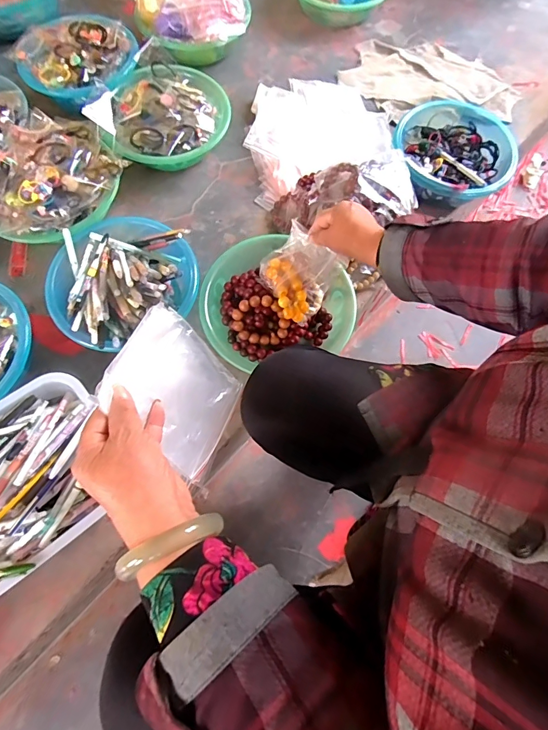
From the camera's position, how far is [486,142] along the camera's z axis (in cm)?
75.3

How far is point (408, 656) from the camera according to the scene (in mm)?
207

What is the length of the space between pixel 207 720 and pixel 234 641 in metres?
0.040

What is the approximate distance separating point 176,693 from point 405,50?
1189 millimetres

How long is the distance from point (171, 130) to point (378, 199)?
40.7 cm

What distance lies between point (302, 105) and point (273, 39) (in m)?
0.286

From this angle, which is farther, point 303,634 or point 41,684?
point 41,684

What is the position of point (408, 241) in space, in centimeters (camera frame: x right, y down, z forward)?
(15.1, -13.9, 43.4)

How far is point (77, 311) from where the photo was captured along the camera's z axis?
0.582 m

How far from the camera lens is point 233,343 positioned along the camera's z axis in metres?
0.621

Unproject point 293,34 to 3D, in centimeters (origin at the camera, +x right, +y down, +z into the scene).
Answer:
(4.7, -79.1, 90.8)

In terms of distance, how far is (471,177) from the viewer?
2.325ft

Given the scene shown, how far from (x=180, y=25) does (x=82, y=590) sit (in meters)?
1.034

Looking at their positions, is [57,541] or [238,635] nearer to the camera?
[238,635]

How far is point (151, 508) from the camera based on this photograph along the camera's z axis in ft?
0.890

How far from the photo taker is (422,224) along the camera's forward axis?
0.427 metres

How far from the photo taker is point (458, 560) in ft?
0.677

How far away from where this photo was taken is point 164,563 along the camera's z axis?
0.838 ft

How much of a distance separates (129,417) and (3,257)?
62.2 cm

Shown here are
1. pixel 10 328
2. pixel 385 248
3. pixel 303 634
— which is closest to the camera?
pixel 303 634

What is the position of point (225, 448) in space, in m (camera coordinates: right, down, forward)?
(-0.076, 0.132, 0.640)

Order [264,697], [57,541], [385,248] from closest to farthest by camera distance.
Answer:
[264,697] → [385,248] → [57,541]

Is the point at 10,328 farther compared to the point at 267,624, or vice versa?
the point at 10,328
